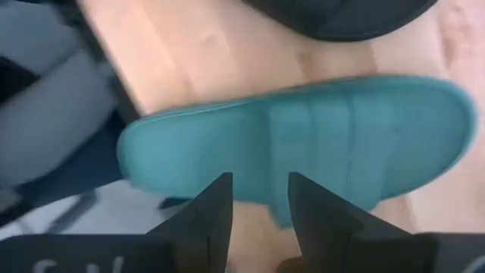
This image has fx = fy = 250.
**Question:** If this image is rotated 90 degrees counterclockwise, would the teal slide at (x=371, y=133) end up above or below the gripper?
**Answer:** above

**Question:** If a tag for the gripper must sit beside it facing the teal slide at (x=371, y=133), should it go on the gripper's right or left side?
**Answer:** right

